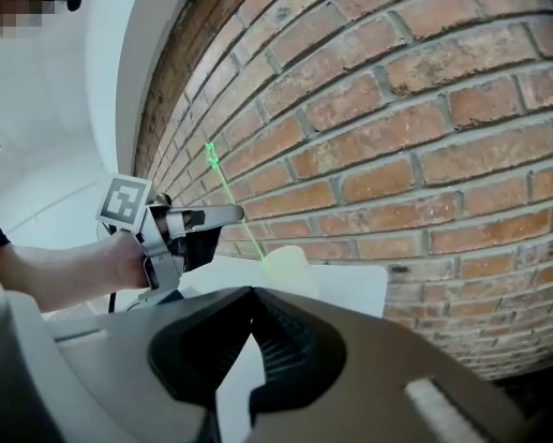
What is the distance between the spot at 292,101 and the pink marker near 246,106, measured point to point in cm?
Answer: Not in frame.
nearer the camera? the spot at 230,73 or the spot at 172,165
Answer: The spot at 230,73.
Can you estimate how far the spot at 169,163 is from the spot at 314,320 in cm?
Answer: 69.7 cm.
